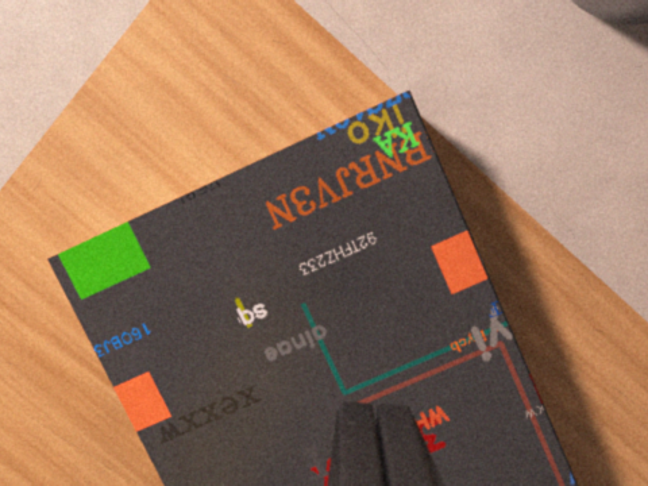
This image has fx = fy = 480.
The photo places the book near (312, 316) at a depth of 16 centimetres.
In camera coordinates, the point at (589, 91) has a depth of 17 centimetres.
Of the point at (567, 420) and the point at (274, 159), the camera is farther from the point at (567, 420).
